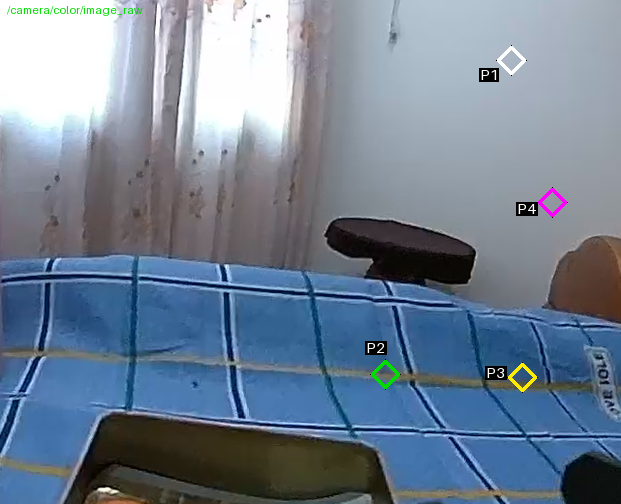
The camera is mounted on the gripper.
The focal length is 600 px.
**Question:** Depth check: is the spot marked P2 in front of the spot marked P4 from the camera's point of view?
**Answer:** yep

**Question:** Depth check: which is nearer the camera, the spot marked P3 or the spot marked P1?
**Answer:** the spot marked P3

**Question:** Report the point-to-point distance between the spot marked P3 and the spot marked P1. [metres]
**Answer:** 2.32m

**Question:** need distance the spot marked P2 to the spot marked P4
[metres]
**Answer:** 2.32m

